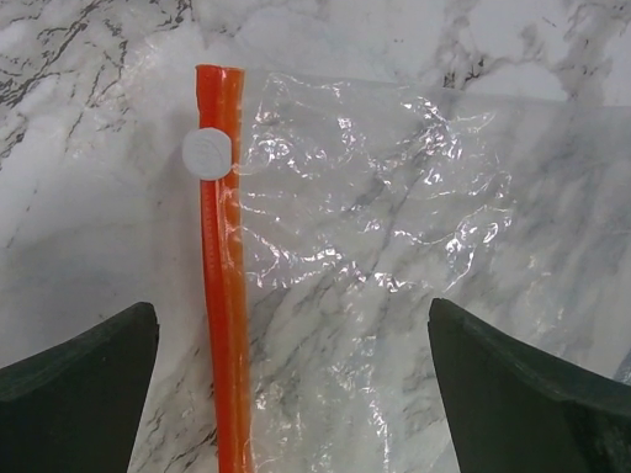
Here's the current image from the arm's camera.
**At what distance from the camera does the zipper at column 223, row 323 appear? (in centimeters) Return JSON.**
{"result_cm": 18.4}

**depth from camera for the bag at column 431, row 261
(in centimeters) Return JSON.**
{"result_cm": 22.7}

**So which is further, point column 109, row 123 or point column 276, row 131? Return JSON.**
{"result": "point column 276, row 131"}

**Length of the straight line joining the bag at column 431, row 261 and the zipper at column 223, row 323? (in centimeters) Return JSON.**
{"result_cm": 10.1}

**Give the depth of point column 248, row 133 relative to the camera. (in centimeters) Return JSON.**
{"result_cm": 18.4}

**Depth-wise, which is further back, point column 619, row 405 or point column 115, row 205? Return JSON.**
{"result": "point column 115, row 205"}

